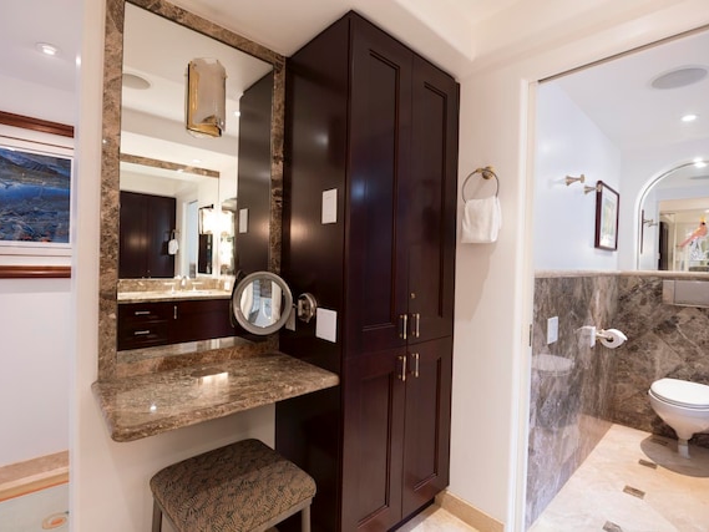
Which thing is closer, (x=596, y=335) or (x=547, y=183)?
(x=547, y=183)

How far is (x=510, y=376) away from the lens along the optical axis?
166 centimetres

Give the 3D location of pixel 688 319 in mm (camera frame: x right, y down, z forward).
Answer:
(2586, 414, 2709)

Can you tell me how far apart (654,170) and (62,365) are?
4914 mm

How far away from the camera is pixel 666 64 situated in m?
1.92

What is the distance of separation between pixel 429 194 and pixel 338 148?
56cm

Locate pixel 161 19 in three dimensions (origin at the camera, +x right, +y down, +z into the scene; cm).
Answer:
(-76, -96, 134)

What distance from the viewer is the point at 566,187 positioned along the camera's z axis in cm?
211

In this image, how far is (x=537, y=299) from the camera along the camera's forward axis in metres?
1.76

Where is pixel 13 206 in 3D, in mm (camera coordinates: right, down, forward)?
(-2097, -368, 2104)

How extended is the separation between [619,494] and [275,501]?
85.4 inches

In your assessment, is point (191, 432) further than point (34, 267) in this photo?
No

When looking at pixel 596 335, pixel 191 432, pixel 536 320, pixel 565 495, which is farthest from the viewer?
pixel 596 335

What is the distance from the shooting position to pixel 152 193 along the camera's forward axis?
143 centimetres

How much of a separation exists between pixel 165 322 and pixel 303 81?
123 cm

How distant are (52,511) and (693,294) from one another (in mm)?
4407

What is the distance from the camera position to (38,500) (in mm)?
1894

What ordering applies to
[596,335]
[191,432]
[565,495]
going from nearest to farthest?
[191,432], [565,495], [596,335]

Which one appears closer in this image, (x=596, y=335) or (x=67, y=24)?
(x=67, y=24)

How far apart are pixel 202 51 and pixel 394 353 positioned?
156 cm

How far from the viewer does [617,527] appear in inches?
71.8

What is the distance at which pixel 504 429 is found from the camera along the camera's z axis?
167 centimetres

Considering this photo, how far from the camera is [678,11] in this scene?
125 cm
